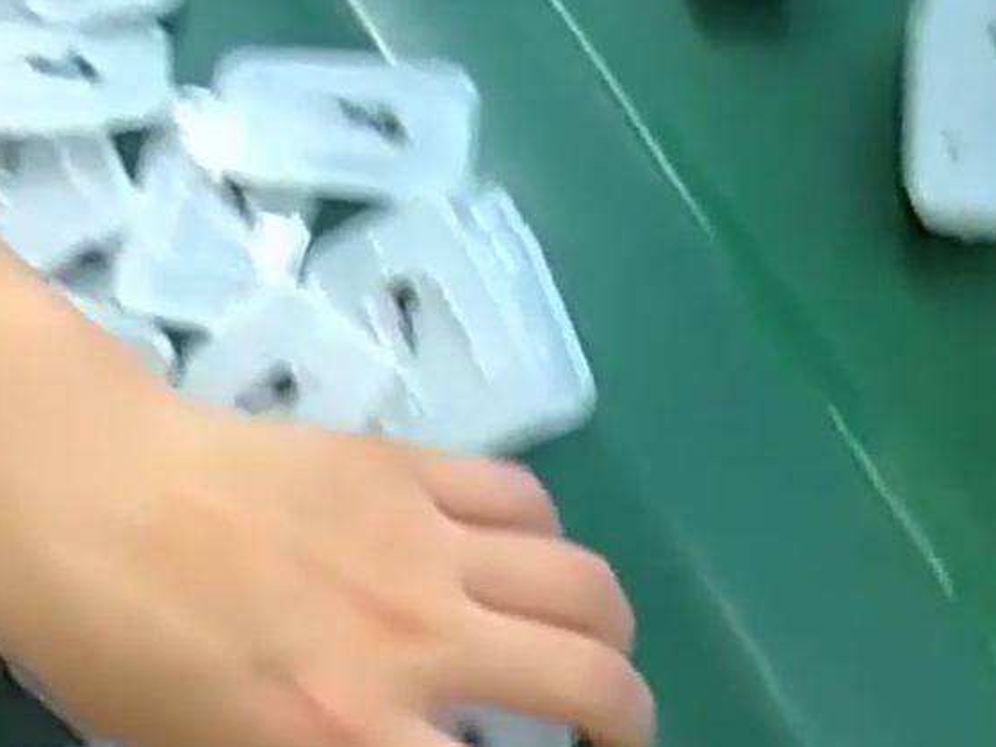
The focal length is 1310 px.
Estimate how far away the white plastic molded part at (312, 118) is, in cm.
35.0
